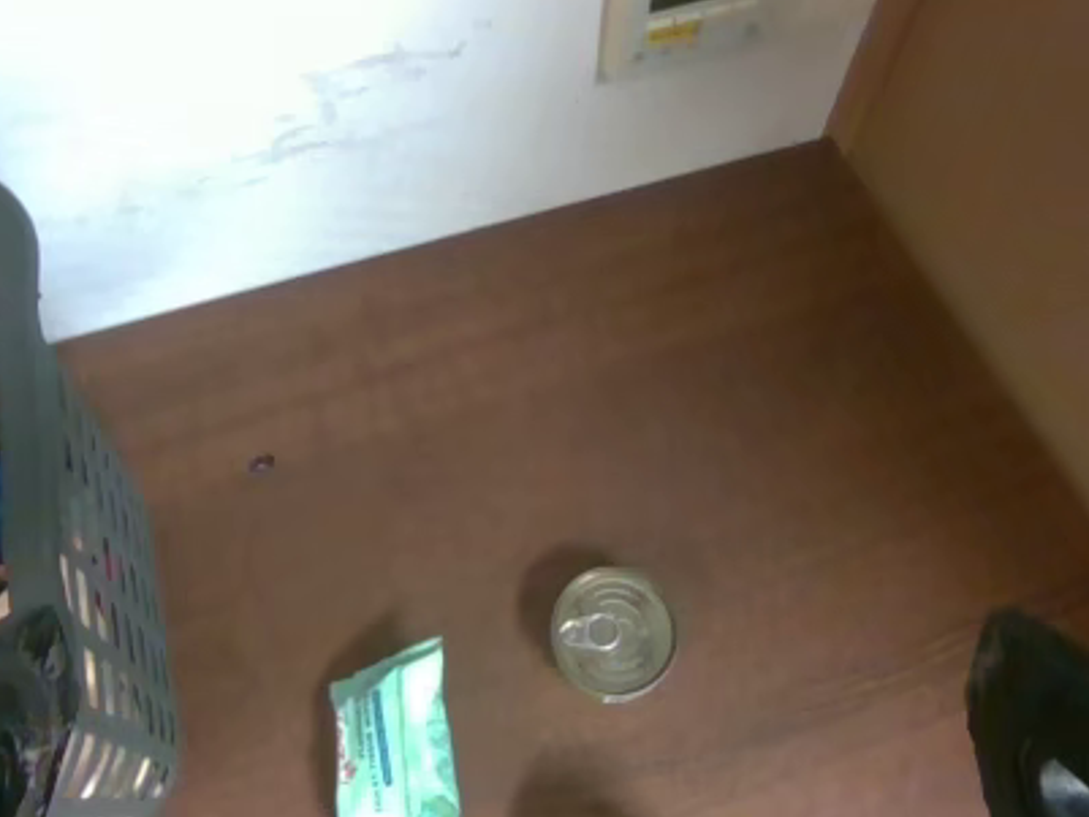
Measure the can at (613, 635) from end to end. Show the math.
True span ≈ 7.5 cm
Endpoints: (613, 568), (613, 701)
Span in the image = 701 - 568 = 133 px
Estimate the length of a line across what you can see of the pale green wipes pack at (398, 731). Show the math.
True span ≈ 6.0 cm
Endpoints: (338, 735), (446, 728)
Span in the image = √((446 - 338)² + (735 - 728)²) = 108 px
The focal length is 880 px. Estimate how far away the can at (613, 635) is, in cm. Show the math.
Distance = focal length · true span / span in the image = 880 · 7.5 / 133 = 49.6 cm
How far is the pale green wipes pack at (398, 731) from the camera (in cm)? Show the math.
Distance = focal length · true span / span in the image = 880 · 6.0 / 108 = 48.9 cm
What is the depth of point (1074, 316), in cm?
57.1
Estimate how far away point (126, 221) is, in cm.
57.9
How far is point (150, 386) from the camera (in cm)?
63.8
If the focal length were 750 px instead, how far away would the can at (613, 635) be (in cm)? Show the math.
Distance = focal length · true span / span in the image = 750 · 7.5 / 133 = 42.3 cm
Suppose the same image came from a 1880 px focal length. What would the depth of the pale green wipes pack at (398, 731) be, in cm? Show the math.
Distance = focal length · true span / span in the image = 1880 · 6.0 / 108 = 104.4 cm
